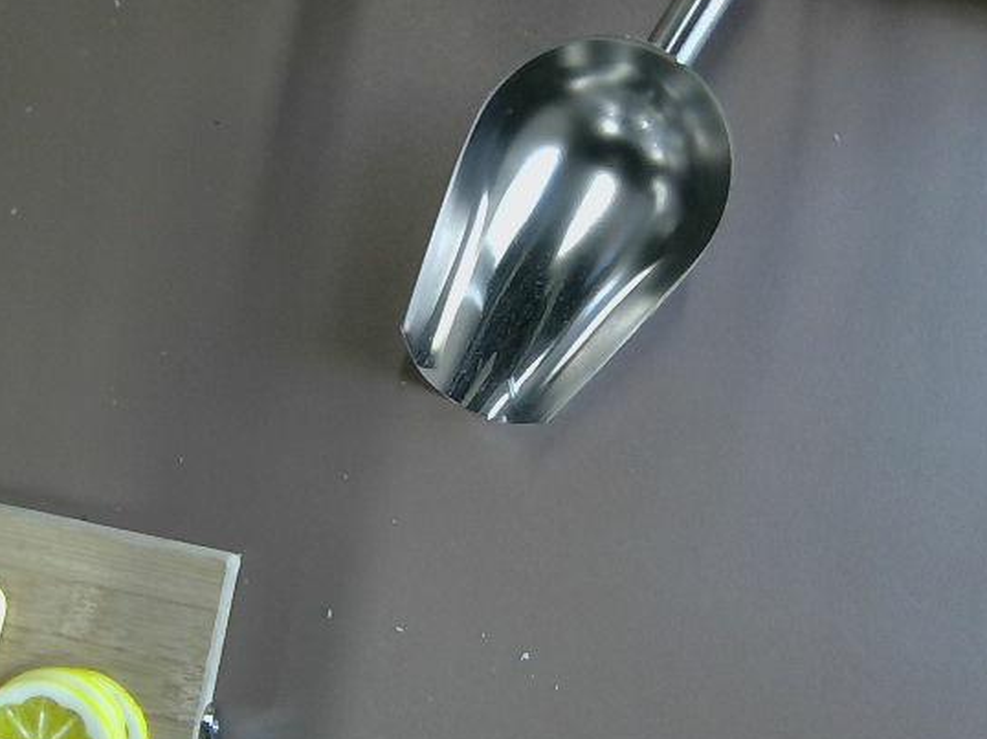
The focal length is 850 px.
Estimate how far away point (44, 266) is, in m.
0.348
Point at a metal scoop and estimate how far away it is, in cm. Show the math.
Pixel: (584, 204)
Edges: (473, 131), (711, 236)
Span in pixels = sqrt((711 - 473)**2 + (236 - 131)**2) = 260 px
Physical span ~ 9.5 cm
Depth = focal length * physical span / span in pixels = 850 * 9.5 / 260 = 31.1 cm
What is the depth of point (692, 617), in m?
0.343
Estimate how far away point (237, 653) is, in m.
0.344
